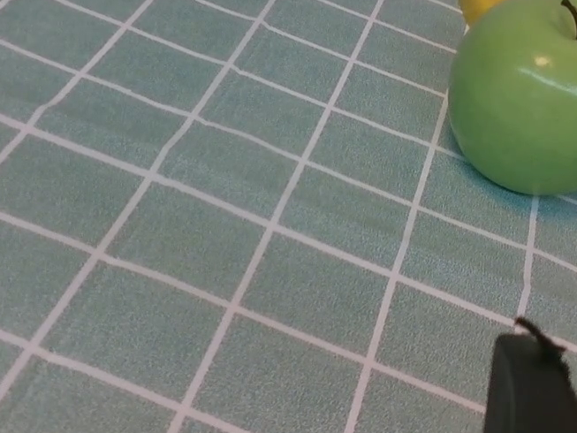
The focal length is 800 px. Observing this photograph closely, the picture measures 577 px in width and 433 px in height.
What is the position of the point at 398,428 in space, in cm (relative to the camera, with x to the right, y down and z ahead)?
(3.3, 6.4, 24.3)

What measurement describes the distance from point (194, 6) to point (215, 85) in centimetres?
5.4

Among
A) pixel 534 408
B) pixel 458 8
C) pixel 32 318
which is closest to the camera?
pixel 534 408

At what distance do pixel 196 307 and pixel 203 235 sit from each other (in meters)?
0.030

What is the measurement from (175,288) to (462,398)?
0.099 meters

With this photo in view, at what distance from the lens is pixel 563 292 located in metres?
0.299

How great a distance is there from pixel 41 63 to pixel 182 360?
0.142 m

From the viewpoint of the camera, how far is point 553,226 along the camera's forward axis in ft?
1.057

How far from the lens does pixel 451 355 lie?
0.266m

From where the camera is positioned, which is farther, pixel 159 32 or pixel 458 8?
pixel 458 8

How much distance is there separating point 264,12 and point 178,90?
7.7 centimetres

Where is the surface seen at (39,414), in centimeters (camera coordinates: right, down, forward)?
(-6.7, 5.4, 22.0)

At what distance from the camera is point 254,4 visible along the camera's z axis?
0.376 metres

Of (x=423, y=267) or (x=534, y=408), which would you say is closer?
(x=534, y=408)

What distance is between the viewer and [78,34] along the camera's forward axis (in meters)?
0.331

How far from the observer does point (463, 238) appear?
0.305 meters

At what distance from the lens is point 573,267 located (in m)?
0.309

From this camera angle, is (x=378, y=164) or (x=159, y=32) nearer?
(x=378, y=164)

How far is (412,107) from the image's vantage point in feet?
1.156

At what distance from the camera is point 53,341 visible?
23.5 cm

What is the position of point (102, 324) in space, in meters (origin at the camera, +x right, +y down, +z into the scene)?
(-0.056, 0.032, 0.243)

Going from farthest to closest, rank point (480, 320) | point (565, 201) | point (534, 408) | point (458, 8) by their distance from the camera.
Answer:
point (458, 8), point (565, 201), point (480, 320), point (534, 408)

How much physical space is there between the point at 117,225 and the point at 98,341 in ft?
0.148
